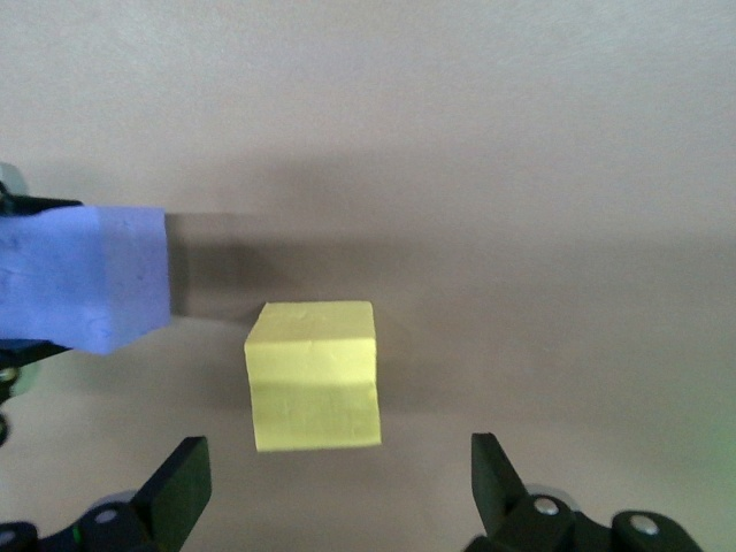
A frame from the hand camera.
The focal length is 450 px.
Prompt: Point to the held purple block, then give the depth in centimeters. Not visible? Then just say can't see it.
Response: (86, 277), 19 centimetres

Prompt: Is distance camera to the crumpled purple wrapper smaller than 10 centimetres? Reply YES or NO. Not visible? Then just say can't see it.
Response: can't see it

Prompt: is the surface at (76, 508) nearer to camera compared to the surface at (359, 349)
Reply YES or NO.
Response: NO

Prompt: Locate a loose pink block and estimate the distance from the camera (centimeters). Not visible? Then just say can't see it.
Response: can't see it

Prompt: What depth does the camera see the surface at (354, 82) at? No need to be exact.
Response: 23 centimetres

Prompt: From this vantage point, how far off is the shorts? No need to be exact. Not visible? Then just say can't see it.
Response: can't see it

